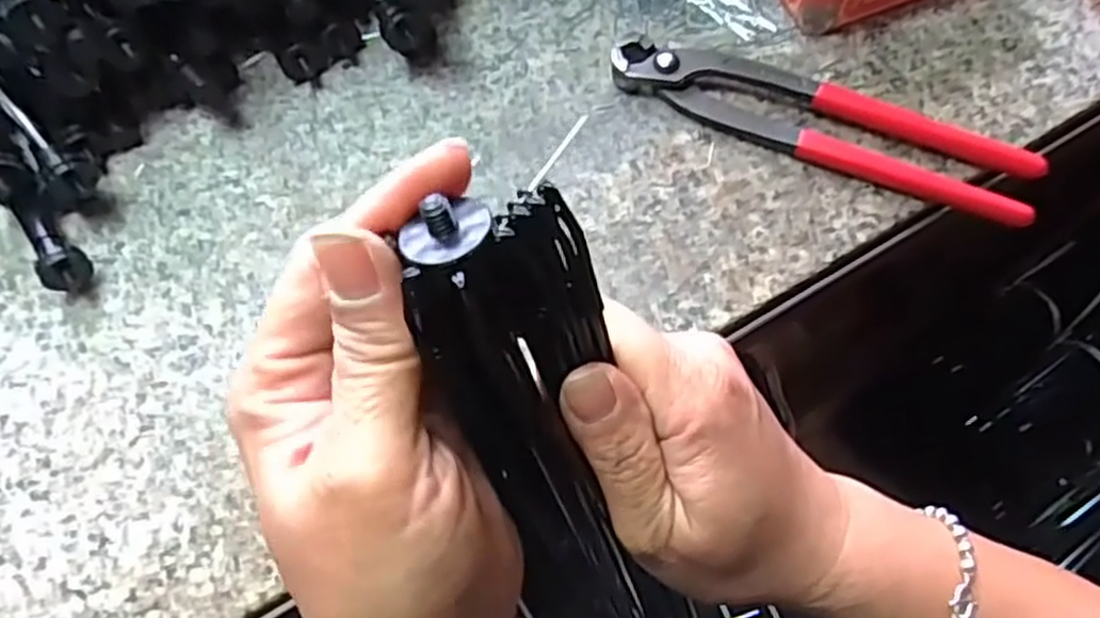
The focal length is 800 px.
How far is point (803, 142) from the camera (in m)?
0.36
